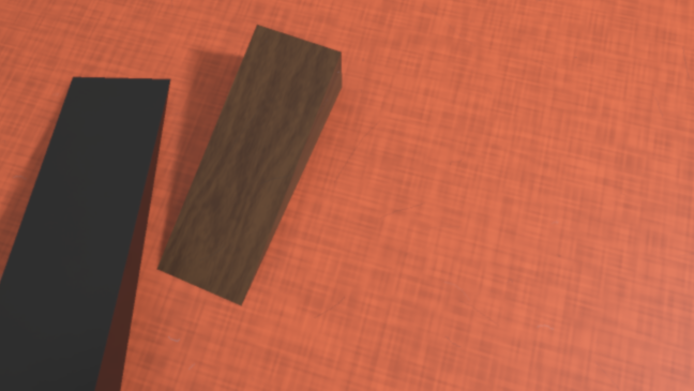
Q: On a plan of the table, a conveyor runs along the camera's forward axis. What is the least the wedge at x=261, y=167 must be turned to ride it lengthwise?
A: About 22 deg
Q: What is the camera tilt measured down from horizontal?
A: About 69 deg
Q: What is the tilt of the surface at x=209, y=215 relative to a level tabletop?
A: About 16 deg
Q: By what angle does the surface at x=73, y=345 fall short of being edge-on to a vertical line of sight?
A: About 78 deg
